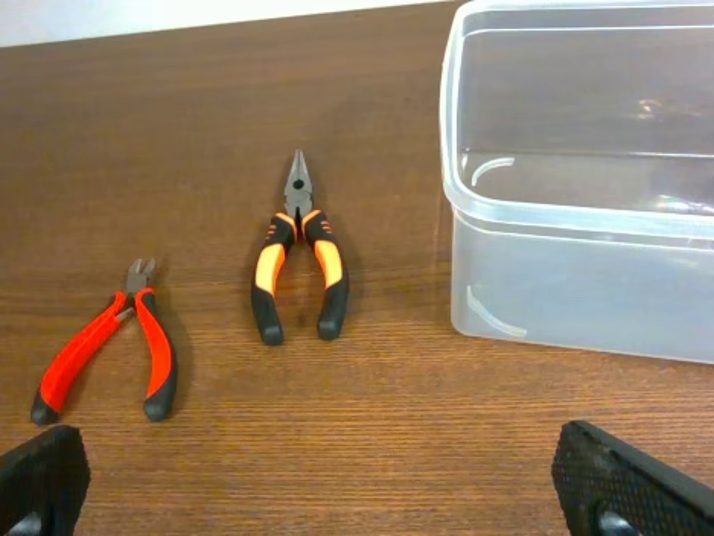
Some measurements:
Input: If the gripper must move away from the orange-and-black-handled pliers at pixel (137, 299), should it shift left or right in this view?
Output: right
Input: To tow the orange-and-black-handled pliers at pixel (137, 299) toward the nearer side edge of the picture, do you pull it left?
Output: yes
